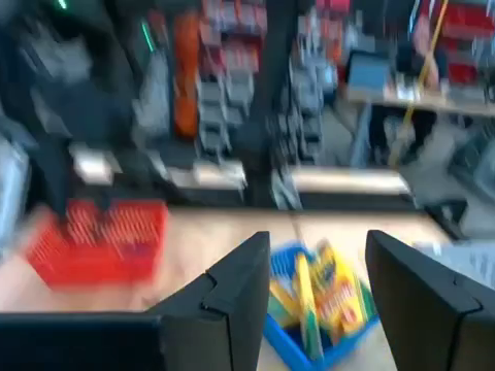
Lining the jaws up with the blue basket at (285, 339) requires a translation of 1 cm left and 22 cm down.
The separation between the fingertips and the red basket at (90, 261) measures 39 cm.
For the fingertips to be even with the blue basket at (285, 339), the arm must advance 17 cm.
